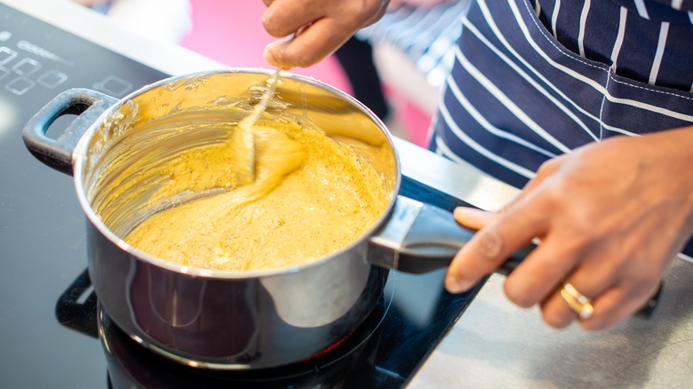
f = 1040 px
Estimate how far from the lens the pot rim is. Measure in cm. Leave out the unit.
61.4
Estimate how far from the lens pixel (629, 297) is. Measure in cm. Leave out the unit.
63.4
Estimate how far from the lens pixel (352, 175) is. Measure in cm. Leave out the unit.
84.8
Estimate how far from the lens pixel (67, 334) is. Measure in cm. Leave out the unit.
71.8
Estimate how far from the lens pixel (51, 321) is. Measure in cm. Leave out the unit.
72.3
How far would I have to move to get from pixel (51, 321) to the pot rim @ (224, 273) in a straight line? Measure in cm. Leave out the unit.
17.7
